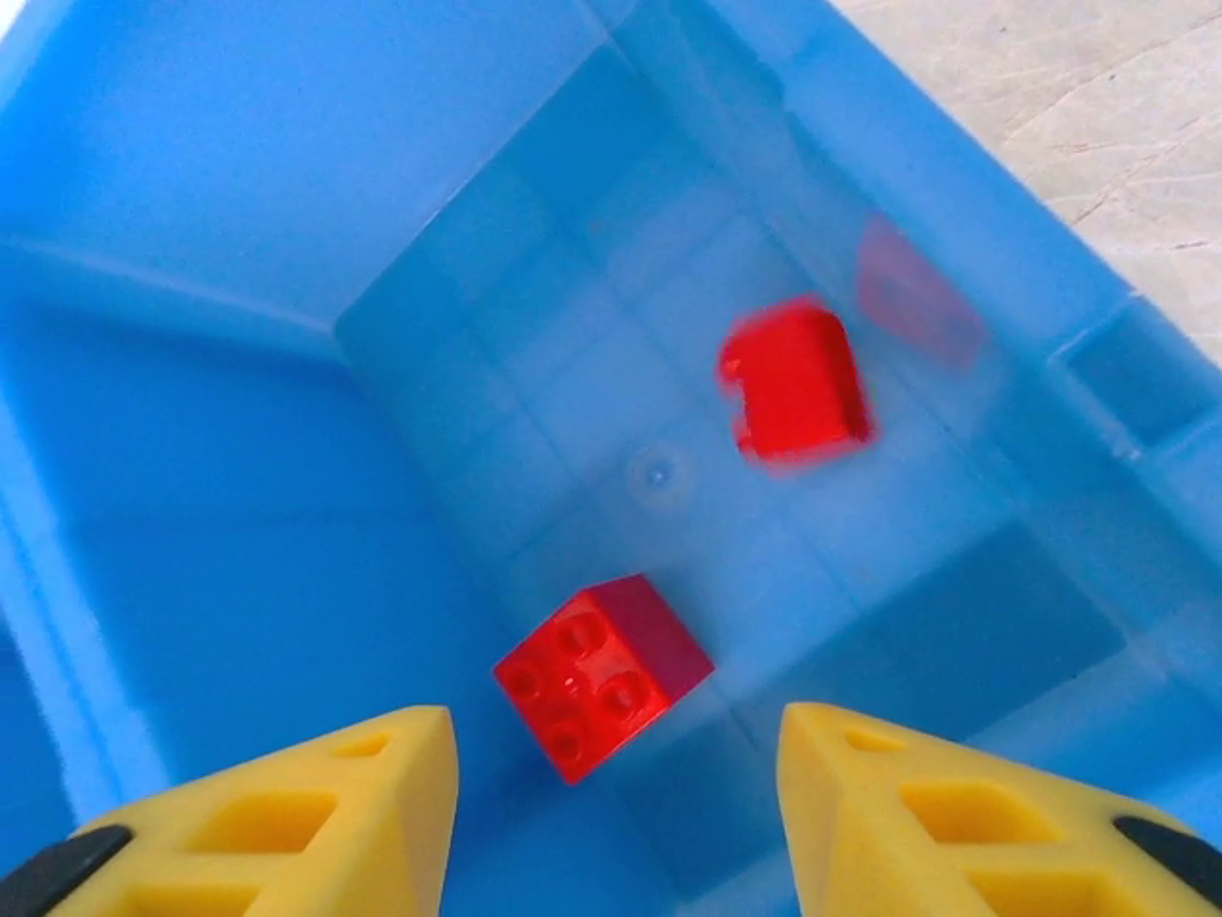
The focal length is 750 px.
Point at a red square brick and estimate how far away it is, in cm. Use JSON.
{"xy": [602, 673], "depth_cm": 16.3}
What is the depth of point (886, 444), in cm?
17.9
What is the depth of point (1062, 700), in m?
0.161
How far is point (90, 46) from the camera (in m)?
0.144
